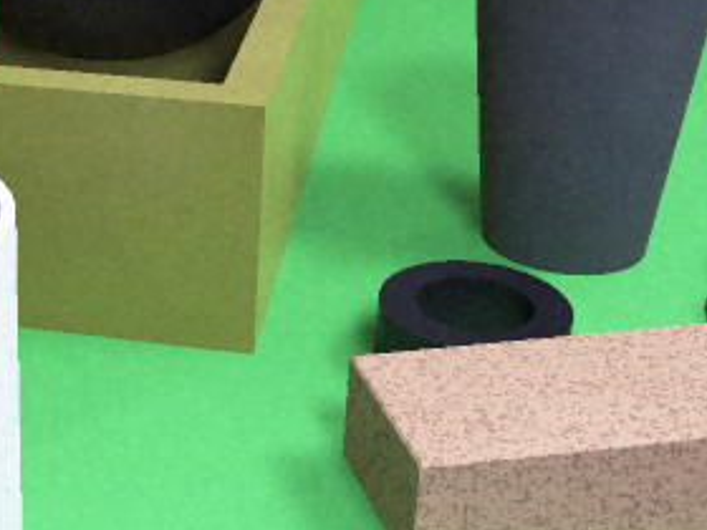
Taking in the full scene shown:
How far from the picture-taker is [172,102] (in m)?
0.440

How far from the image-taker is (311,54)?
1.828 ft

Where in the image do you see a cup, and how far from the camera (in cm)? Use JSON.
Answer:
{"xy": [584, 76], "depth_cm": 49.4}

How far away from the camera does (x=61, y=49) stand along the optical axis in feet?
2.134

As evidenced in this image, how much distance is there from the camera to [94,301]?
1.539 ft

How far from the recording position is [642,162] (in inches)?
20.23

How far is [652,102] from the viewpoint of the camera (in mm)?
502

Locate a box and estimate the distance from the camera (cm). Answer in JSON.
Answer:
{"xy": [574, 445], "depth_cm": 38.8}

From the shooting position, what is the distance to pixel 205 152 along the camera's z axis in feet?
1.462
